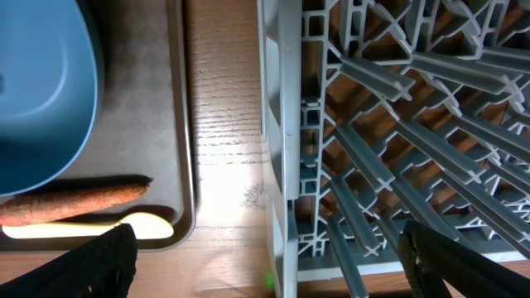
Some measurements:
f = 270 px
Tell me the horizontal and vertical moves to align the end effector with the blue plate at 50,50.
The horizontal and vertical correction to target the blue plate is 6.0 inches to the left and 2.2 inches up.

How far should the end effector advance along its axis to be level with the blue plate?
The approach depth from the fingertips to the blue plate is about 5.0 inches.

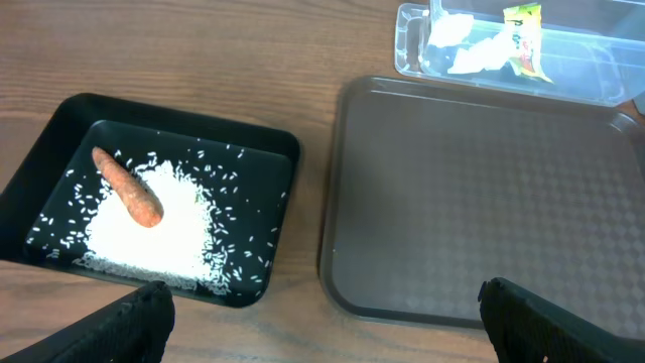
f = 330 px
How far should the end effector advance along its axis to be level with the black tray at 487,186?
The approach depth from the fingertips to the black tray at 487,186 is about 11.1 inches.

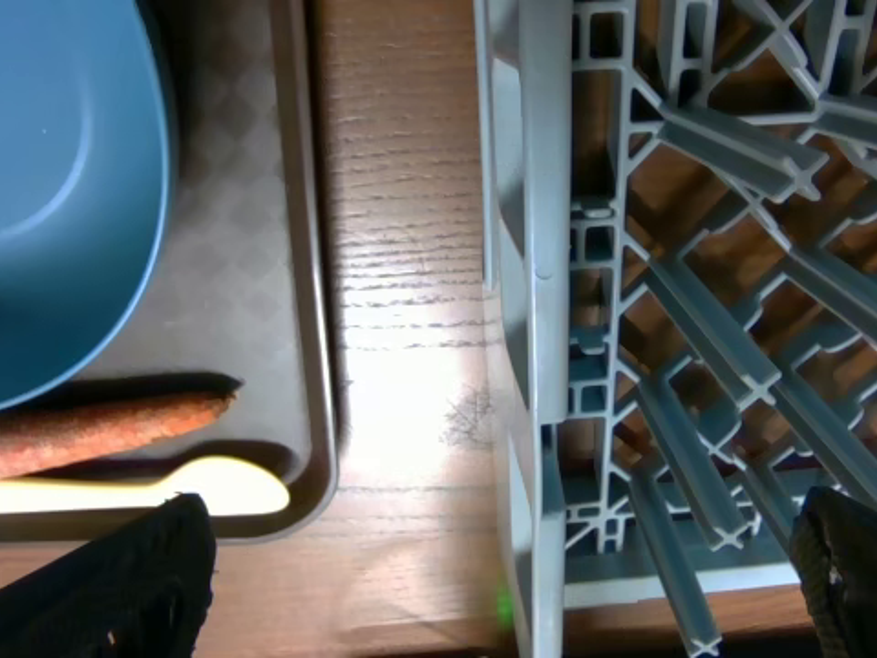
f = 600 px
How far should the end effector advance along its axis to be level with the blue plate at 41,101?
The approach depth from the fingertips to the blue plate is about 5.0 inches.

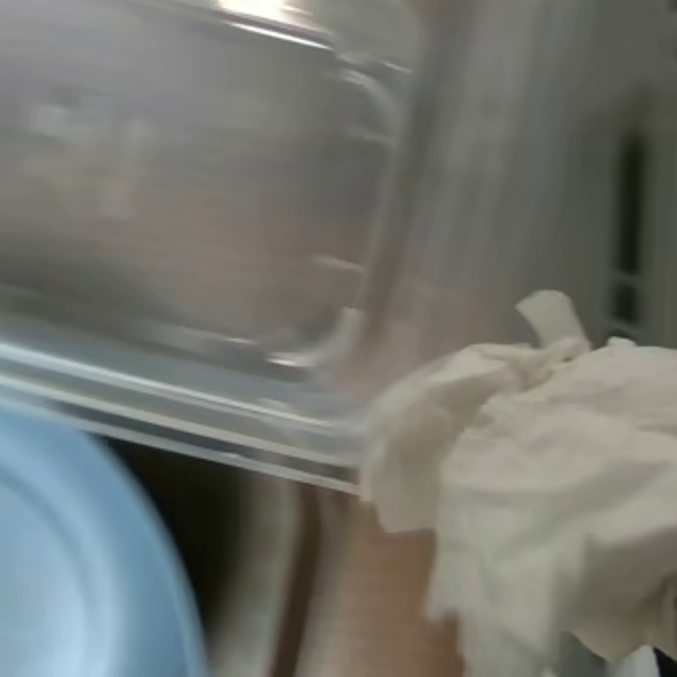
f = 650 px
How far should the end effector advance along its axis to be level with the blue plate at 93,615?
The approach depth from the fingertips to the blue plate is about 3.2 inches.

